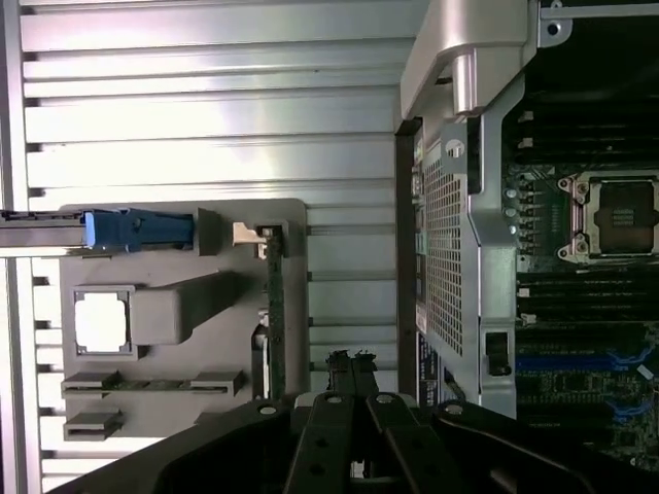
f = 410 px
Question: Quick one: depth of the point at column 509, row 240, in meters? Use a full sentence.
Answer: Seen from the camera, the point at column 509, row 240 lies at a depth of 0.181 meters.

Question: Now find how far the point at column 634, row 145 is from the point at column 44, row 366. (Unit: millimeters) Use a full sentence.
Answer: The point at column 634, row 145 lies at a distance from the point at column 44, row 366 of about 540 millimeters.

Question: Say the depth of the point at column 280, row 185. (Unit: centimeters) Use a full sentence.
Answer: From where the picture was taken, the point at column 280, row 185 is about 34.9 centimeters away.

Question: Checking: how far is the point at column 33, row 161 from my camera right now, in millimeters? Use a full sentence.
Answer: The camera sees the point at column 33, row 161 at a depth of 359 millimeters.

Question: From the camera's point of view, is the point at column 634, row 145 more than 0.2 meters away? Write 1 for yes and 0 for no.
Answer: 1

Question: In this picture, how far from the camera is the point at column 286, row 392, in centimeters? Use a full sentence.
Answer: In this image, the depth of the point at column 286, row 392 is roughly 35.2 centimeters.

